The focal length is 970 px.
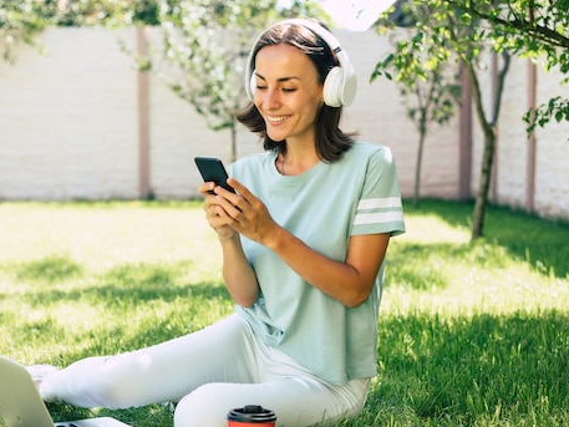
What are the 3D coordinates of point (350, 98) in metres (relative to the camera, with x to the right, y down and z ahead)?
(0.18, -0.31, 2.61)

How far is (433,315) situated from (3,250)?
12.0ft

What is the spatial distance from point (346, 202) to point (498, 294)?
2.51 m

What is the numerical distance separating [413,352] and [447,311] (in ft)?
2.62

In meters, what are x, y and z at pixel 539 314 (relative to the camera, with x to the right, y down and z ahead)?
(1.14, 0.45, 4.40)

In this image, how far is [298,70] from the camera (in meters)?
2.68

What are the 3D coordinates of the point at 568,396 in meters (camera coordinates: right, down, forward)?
(0.86, 0.55, 2.97)

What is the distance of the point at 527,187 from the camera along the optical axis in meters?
9.77

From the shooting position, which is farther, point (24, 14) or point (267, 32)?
point (24, 14)

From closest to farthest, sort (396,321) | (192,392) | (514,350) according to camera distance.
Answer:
(192,392) → (514,350) → (396,321)

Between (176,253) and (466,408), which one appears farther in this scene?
(176,253)

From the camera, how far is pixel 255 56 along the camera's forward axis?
2800 mm

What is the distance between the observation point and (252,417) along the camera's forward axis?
7.75ft

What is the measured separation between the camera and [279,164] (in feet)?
9.55

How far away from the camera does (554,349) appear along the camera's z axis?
361cm

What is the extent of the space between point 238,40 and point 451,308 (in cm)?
797

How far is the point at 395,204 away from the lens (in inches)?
105

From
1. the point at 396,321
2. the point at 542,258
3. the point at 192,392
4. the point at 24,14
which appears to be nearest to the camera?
the point at 192,392

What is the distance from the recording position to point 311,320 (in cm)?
269

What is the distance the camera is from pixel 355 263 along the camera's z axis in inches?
104

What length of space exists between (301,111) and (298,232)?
1.11 feet

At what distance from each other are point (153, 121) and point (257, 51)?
9.28 meters
